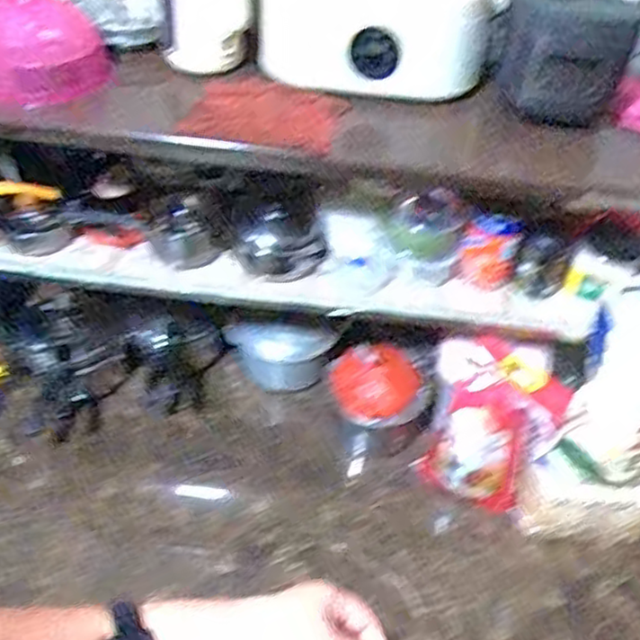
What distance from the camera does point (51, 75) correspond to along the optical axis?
1294 mm

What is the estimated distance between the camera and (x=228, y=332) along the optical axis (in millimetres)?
1793

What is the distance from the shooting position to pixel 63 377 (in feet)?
5.84

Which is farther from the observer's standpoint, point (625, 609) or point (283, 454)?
point (283, 454)

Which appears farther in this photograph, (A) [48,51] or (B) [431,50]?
(B) [431,50]

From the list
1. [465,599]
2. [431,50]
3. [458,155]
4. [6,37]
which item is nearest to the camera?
[6,37]

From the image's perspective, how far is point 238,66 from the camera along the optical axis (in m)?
1.39

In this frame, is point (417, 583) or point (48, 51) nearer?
point (48, 51)

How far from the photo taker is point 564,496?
5.015 feet

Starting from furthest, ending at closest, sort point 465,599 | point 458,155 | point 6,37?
point 465,599 > point 458,155 > point 6,37

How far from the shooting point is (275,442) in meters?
1.80

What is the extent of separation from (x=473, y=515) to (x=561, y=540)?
0.21 meters

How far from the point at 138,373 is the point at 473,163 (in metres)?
0.97

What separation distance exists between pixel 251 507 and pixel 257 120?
88.9 centimetres

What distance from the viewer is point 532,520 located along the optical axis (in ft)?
5.29

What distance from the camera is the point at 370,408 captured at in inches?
66.62

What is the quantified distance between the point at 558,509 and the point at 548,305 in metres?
0.45

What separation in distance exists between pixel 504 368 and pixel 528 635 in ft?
1.87

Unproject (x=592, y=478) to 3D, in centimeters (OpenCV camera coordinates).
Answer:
(57.8, 33.6, 147.0)

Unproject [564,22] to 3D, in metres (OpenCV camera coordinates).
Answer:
(0.441, -0.536, 1.265)

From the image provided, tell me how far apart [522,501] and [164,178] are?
42.56 inches

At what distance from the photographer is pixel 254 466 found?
1.75 meters

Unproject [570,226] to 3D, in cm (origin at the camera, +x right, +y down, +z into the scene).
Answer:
(52.8, -19.6, 147.1)
